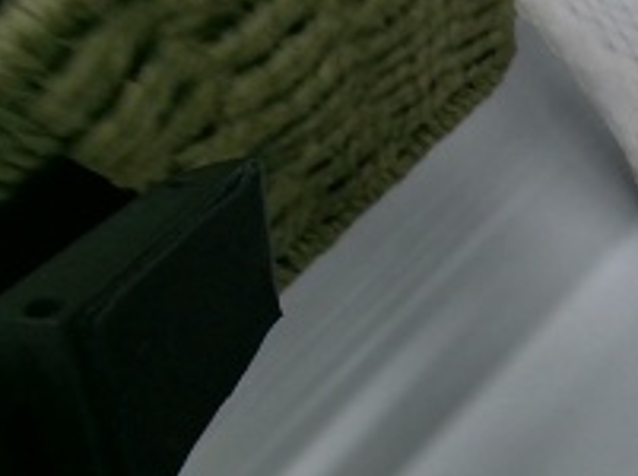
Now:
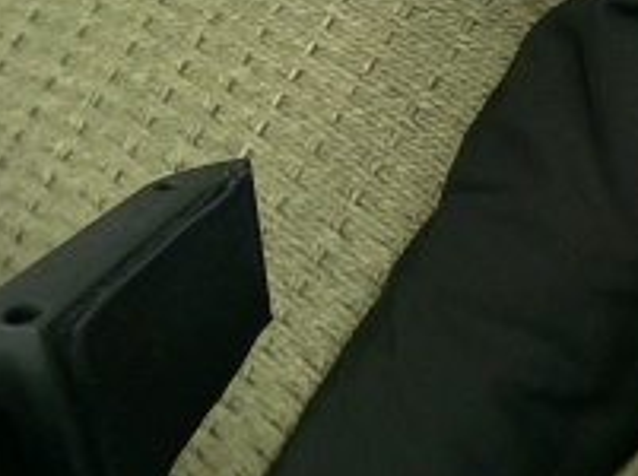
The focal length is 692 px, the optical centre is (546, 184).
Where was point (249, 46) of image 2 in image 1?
out of view
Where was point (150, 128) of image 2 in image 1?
out of view
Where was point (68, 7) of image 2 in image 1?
out of view
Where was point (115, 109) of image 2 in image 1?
out of view
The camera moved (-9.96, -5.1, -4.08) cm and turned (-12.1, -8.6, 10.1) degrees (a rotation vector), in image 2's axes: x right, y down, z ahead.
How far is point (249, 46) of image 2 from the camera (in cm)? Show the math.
In image 1: out of view, so can't triangulate
Depth by eye ≈ 27.6 cm
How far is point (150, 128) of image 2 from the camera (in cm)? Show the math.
In image 1: out of view, so can't triangulate
Depth by eye ≈ 28.1 cm
